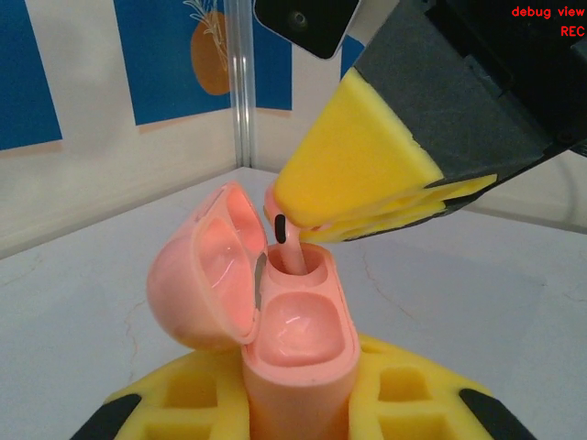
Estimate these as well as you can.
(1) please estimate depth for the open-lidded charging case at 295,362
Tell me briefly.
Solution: The distance from the camera to the open-lidded charging case at 295,362 is 2.5 inches.
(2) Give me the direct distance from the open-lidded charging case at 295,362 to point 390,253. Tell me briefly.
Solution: Measured in 3D, the distance from the open-lidded charging case at 295,362 to point 390,253 is 17.0 inches.
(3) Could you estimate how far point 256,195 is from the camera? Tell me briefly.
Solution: The depth of point 256,195 is 26.5 inches.
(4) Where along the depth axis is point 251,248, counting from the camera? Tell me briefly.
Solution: The estimated depth of point 251,248 from the camera is 3.5 inches.
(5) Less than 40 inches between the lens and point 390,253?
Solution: Yes
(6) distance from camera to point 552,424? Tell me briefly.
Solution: From the viewpoint of this photo, point 552,424 is 10.0 inches away.
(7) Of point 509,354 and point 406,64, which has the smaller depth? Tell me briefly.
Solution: Point 509,354 and point 406,64 differ in depth, and the closer of them is point 406,64.
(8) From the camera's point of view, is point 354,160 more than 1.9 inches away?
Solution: Yes
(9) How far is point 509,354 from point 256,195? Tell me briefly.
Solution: A string stretched from point 509,354 to point 256,195 would measure 18.6 inches.
